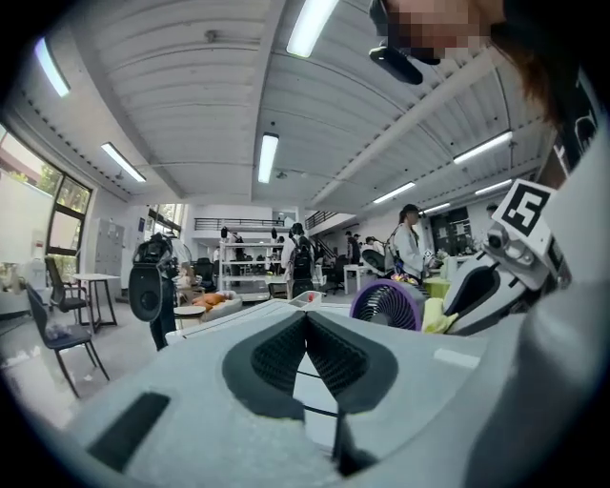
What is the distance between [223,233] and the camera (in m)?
2.892

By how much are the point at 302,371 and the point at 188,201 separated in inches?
176.76

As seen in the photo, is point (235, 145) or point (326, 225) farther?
point (326, 225)

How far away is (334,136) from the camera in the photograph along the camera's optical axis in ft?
6.605

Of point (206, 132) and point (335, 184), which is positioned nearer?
point (206, 132)

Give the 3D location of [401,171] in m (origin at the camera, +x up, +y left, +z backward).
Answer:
(1.609, -2.250, -2.807)

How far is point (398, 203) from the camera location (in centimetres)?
428.9

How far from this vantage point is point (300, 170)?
2.880 metres

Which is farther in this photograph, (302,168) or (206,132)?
(302,168)

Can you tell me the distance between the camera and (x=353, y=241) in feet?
13.997

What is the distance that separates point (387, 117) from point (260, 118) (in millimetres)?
1814

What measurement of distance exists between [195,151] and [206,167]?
1.546ft

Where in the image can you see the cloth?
(437, 315)

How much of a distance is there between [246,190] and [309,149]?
1932 mm

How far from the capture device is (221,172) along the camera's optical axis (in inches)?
100.49

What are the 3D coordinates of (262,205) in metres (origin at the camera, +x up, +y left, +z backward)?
(0.982, 1.222, -3.946)

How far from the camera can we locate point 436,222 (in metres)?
4.359

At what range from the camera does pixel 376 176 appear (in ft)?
10.179

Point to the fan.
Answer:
(386, 306)
